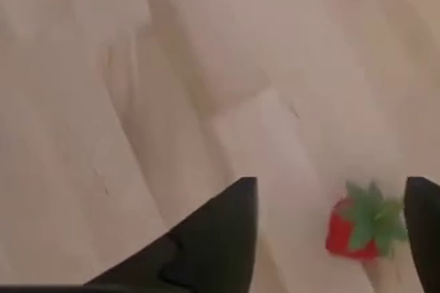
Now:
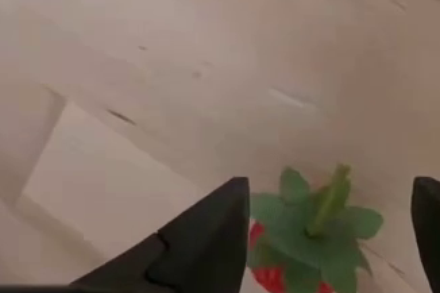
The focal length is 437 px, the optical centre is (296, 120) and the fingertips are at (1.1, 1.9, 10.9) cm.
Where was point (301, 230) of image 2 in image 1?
[369, 215]
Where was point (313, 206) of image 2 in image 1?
[381, 207]
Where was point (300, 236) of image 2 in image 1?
[367, 218]
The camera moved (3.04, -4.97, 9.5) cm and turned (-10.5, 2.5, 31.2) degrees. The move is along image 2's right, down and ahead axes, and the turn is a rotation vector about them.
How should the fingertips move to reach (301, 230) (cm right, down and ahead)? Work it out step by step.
Match in image 1: (369, 215)
Lens distortion: small
Without the rotation = (369, 215) rotated by (10.5, -2.5, -31.2) degrees = (366, 92)
Parallax in y = 92 - 230 = -138 px
Pixels from centre = 92 - 120 = -28 px
Depth = (focal length × move down - pixels from centre × move ahead) / parallax = (437 × (-4.97) - (-28) × 9.5) / (-138) = (-2171.89 - (-266)) / (-138) = -1905.89 / (-138) = 13.8 cm
Right of the camera = (x - centre x) × depth / focal length = (301 - 296) × 13.8 / 437 = 0.2 cm
Down from the camera = (y - centre y) × depth / focal length = (230 - 120) × 13.8 / 437 = 3.5 cm
From the fingertips = (right, down, depth) - fingertips = (0.2, 3.5, 13.8) - (1.1, 1.9, 10.9) = (-0.9, 1.6, 2.9) cm
Would the fingertips close on that exact spot? no
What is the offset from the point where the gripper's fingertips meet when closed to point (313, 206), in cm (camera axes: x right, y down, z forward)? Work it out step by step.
Match in image 1: (381, 207)
Lens distortion: small
Without the rotation = (381, 207) rotated by (10.5, -2.5, -31.2) degrees = (372, 79)
Parallax in y = 79 - 206 = -127 px
Pixels from centre = 79 - 120 = -41 px
Depth = (focal length × move down - pixels from centre × move ahead) / parallax = (437 × (-4.97) - (-41) × 9.5) / (-127) = (-2171.89 - (-389.5)) / (-127) = -1782.39 / (-127) = 14.0 cm
Right of the camera = (x - centre x) × depth / focal length = (313 - 296) × 14.0 / 437 = 0.5 cm
Down from the camera = (y - centre y) × depth / focal length = (206 - 120) × 14.0 / 437 = 2.8 cm
From the fingertips = (right, down, depth) - fingertips = (0.5, 2.8, 14.0) - (1.1, 1.9, 10.9) = (-0.6, 0.9, 3.1) cm
Would the fingertips close on that exact spot? no
